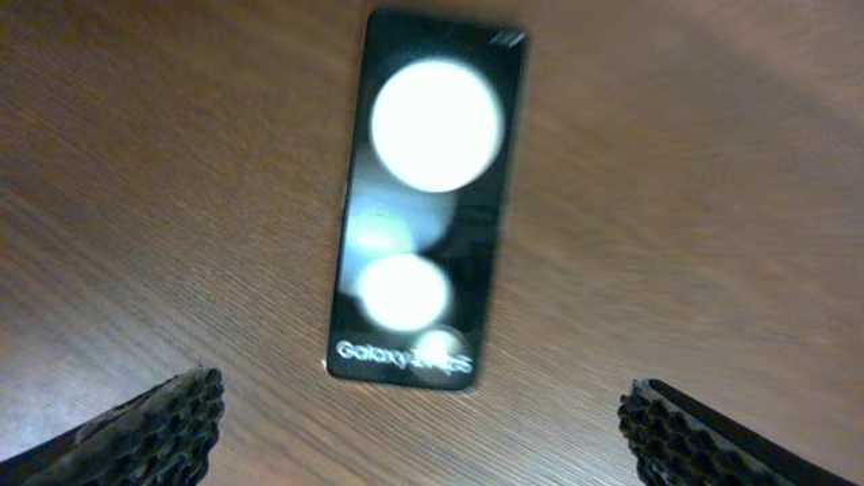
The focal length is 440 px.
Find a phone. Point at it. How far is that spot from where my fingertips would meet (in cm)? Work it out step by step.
Where the fingertips would meet: pixel (428, 398), depth ≈ 9.5 cm
Phone: pixel (442, 62), depth ≈ 20.1 cm
Ahead = object depth - fingertip depth = 20.1 - 9.5 = 10.6 cm
Right of the fingertips ≈ 0.5 cm
Down from the fingertips ≈ -11.7 cm
Straight-line distance = √(ahead² + right² + down²) = √(10.6² + 0.5² + (-11.7)²) = 15.8 cm
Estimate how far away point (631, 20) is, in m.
0.210
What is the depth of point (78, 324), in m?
0.206
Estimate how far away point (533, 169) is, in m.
0.212
